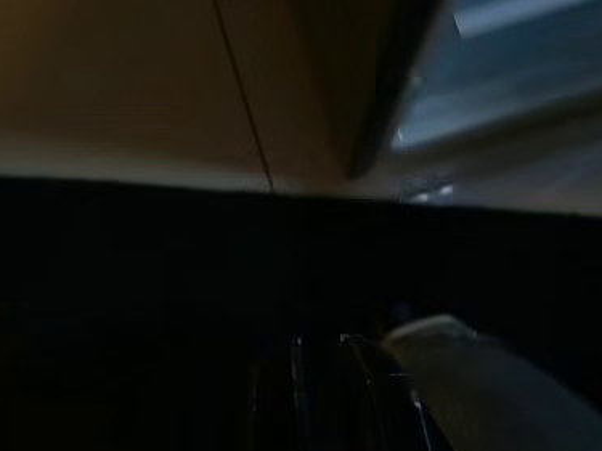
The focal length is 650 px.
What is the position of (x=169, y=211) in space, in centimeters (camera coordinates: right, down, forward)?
(-12.6, -1.3, 61.9)

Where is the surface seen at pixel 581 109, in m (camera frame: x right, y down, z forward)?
(0.263, -0.107, 0.617)

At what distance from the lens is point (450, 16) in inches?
13.45

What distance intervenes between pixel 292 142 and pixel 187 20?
0.172 metres

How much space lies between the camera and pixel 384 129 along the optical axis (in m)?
0.492

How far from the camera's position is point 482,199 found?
0.612m

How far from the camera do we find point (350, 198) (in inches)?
24.51

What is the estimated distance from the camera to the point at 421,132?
1.791 ft

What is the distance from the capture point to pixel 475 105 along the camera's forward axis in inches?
21.08

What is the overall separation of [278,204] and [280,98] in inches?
4.50

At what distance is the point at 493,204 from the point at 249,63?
0.918 ft

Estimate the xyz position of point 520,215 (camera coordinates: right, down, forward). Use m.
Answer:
(0.204, -0.008, 0.602)

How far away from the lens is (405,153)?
1.950 ft

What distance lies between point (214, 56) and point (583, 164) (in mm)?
375

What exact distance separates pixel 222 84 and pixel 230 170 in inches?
3.54

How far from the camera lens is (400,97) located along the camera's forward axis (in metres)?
0.430

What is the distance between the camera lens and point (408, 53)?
0.364 meters

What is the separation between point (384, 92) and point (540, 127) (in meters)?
0.262
